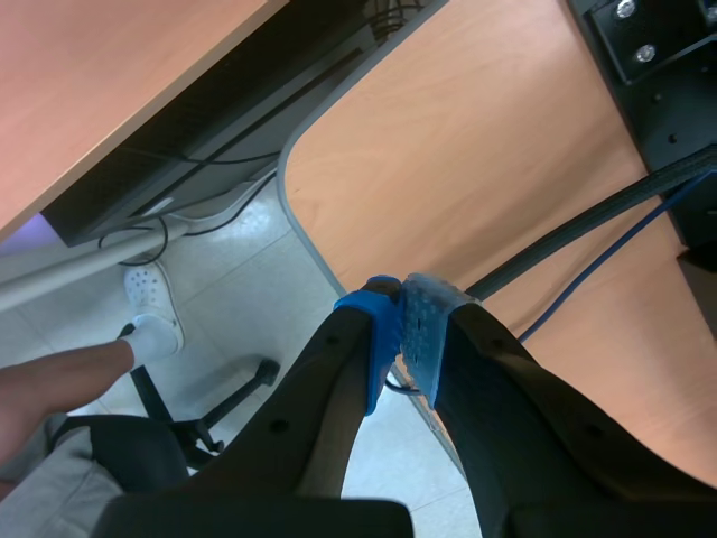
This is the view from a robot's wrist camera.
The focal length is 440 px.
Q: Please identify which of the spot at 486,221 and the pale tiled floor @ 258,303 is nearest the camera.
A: spot at 486,221
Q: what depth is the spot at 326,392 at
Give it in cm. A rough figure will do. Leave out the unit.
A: 8
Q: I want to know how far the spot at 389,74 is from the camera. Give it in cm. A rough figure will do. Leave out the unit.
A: 32
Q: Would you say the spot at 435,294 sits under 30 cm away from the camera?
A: Yes
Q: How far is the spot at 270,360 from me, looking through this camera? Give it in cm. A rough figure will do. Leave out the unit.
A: 128
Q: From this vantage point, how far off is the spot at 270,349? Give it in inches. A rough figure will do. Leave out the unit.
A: 50
